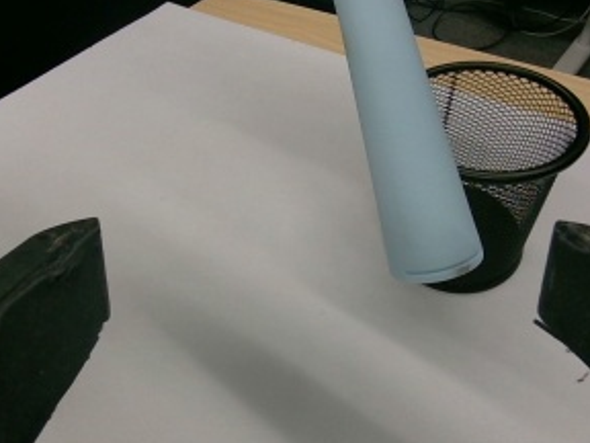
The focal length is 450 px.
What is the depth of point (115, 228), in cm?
32.2
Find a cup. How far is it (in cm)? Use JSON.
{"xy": [517, 119], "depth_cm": 24.5}
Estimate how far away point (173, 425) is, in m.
0.229
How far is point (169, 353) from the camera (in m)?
0.255
